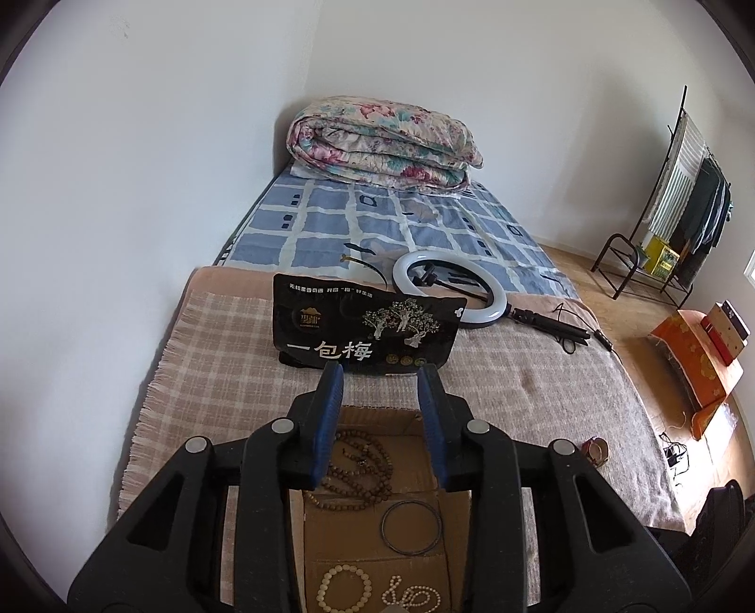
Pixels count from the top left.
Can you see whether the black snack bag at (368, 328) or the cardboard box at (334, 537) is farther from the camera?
The black snack bag.

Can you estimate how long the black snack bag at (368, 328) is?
23.6 cm.

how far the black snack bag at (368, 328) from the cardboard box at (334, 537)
25.8 cm.

